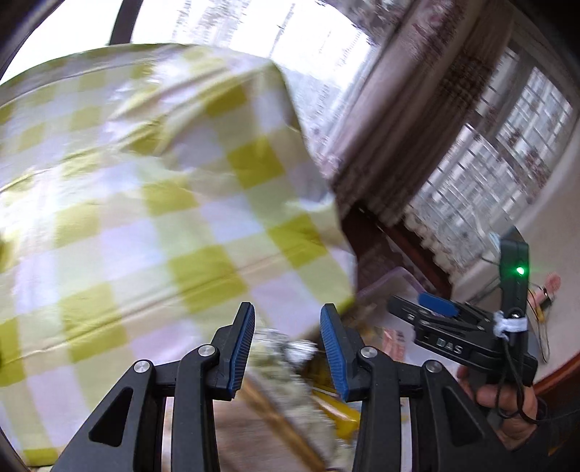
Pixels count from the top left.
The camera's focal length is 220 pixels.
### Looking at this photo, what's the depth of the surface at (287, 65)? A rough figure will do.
Approx. 0.58 m.

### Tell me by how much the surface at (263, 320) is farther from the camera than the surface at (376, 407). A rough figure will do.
Approx. 0.13 m.

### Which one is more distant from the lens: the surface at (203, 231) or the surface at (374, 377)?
The surface at (203, 231).

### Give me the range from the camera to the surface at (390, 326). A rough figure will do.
Approx. 0.41 m.

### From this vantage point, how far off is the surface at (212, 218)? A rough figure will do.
Approx. 0.23 m.

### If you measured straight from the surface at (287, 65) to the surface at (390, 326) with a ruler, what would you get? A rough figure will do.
Approx. 0.84 m.

